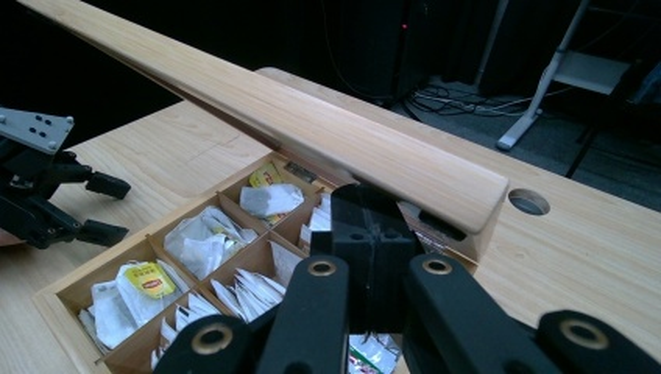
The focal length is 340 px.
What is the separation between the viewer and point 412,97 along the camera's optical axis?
206.3 cm

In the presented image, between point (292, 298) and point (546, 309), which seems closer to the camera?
point (292, 298)

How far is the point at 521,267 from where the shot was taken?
35.0cm

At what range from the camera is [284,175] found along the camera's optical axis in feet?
1.143

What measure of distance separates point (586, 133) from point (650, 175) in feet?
1.176

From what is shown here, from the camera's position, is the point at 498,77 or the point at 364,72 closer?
the point at 364,72

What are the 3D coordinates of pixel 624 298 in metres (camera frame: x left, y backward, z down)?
(-0.287, -0.327, 0.108)

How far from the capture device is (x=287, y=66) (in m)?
1.517

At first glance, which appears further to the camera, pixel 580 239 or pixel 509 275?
pixel 580 239

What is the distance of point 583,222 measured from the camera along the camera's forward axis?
1.322 feet

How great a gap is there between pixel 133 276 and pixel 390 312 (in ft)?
0.778

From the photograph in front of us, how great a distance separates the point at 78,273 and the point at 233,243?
0.109 m

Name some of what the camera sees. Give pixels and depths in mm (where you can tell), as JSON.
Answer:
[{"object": "yellow tag", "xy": [150, 279], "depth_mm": 255}, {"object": "lid", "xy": [312, 123]}]

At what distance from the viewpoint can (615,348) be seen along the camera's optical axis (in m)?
0.051

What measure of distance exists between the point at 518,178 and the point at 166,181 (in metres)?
0.468

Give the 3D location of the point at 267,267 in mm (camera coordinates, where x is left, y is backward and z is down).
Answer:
(53, -290, 68)

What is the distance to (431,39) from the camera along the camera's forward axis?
194.1 cm

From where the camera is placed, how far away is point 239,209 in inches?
11.70
